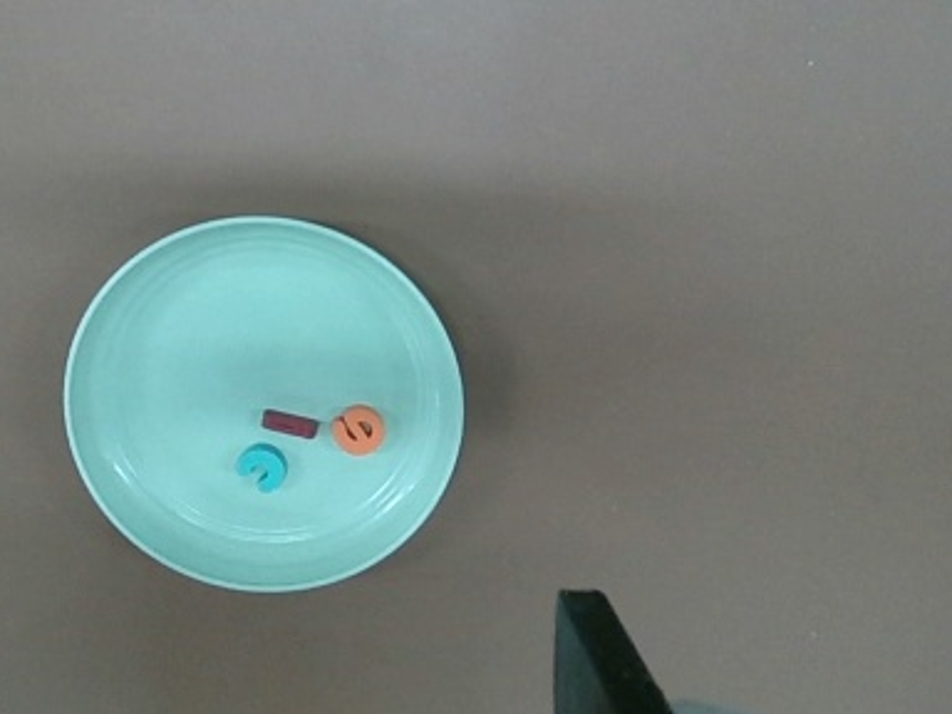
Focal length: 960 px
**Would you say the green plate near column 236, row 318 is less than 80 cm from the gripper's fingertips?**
yes

